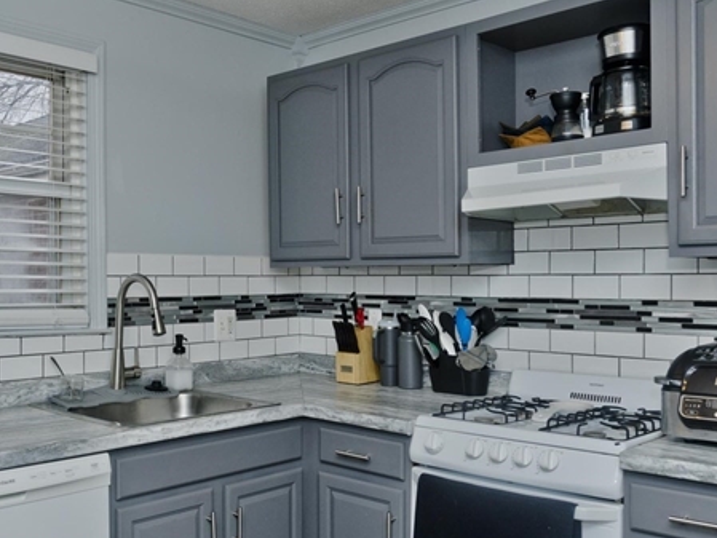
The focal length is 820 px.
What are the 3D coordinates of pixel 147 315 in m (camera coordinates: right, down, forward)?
(-0.82, 0.18, 3.12)

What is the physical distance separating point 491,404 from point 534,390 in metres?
0.31

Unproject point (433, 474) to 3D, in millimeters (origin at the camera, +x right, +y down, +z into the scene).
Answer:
(214, 610, 2430)

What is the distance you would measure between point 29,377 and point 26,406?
100 millimetres

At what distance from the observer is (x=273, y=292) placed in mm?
3666

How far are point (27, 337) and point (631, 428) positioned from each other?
6.33 ft

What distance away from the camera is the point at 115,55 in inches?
120

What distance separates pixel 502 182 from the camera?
2.77m

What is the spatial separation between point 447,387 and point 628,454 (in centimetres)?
103

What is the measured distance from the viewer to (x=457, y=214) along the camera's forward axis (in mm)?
2913

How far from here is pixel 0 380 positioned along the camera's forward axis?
2.63 metres

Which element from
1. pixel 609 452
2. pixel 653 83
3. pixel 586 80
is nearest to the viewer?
pixel 609 452

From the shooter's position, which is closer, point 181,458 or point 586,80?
point 181,458

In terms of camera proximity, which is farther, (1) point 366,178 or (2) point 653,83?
(1) point 366,178

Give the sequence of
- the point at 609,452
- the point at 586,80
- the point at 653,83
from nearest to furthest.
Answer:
the point at 609,452 → the point at 653,83 → the point at 586,80

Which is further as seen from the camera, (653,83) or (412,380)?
(412,380)

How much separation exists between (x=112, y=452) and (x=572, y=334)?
1.63 metres

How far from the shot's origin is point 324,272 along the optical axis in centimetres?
371

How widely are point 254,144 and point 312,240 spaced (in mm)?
544

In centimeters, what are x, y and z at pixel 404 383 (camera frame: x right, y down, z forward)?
(17, 45, 321)

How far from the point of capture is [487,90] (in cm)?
296

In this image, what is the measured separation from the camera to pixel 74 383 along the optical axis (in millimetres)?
2842

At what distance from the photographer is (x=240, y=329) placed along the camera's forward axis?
11.4 feet
